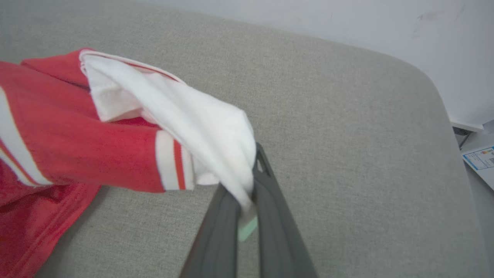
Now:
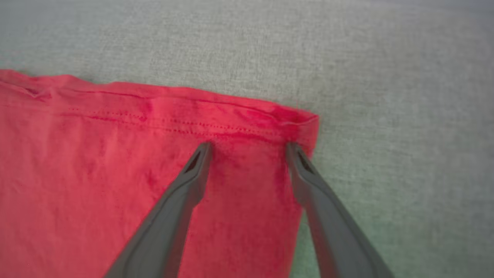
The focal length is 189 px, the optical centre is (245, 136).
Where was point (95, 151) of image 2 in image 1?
[137, 36]
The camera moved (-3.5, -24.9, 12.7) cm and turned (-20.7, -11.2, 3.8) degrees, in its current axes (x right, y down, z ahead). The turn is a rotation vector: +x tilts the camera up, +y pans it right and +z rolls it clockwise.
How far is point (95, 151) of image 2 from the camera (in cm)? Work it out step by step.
Same point in image 1: (137, 36)
Lens distortion: small
With the camera's turn undone = (137, 36) rotated by (20.7, 11.2, -3.8) degrees = (149, -50)
Shift in y = -50 - 151 = -201 px
Pixels from centre = -50 - 136 = -186 px
Depth = (focal length × move down - pixels from centre × move ahead) / shift = (189 × (-24.9) - (-186) × 12.7) / (-201) = (-4706.1 - (-2362.2)) / (-201) = -2343.9 / (-201) = 11.7 cm
